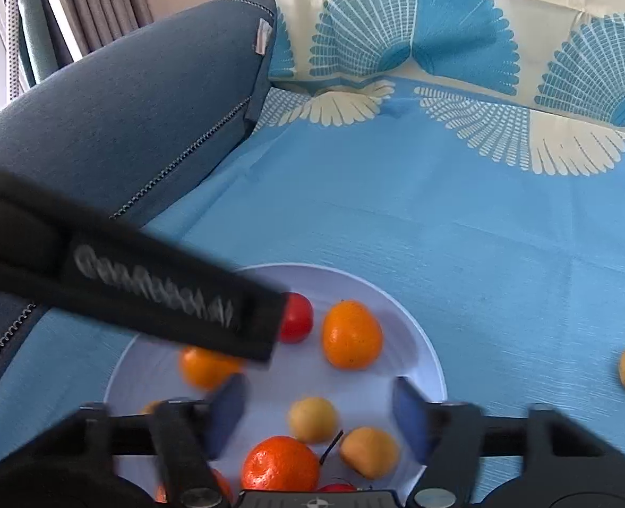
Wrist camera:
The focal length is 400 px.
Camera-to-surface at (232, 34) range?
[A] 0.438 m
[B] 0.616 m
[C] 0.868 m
[A]
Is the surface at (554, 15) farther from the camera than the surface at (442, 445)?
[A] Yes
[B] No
[A]
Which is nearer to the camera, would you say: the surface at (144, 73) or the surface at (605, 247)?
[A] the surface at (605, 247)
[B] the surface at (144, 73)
[A]
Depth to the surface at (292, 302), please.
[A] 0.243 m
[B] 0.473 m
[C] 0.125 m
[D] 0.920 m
[A]
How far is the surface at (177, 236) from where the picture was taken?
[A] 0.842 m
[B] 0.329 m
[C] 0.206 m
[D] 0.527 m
[B]
